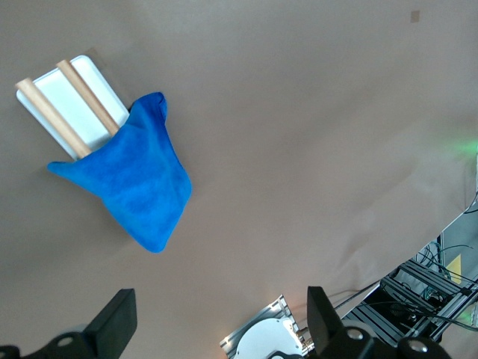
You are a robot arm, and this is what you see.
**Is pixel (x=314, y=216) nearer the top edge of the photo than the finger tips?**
Yes.

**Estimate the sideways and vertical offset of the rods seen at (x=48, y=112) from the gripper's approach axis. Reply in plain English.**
The sideways and vertical offset from the gripper's axis to the rods seen at (x=48, y=112) is 7.4 inches to the left and 4.8 inches up.

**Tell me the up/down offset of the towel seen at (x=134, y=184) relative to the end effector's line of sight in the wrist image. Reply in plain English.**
In the gripper frame, the vertical correction needed to align with the towel seen at (x=134, y=184) is 1.7 inches up.

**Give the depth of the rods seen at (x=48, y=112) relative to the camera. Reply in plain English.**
The rods seen at (x=48, y=112) have a depth from the camera of 11.6 inches.

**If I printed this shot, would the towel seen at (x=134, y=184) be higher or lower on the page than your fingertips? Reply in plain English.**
The towel seen at (x=134, y=184) is higher in the shot.

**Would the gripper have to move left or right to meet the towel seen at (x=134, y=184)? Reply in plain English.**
The towel seen at (x=134, y=184) is positioned to the gripper's left.

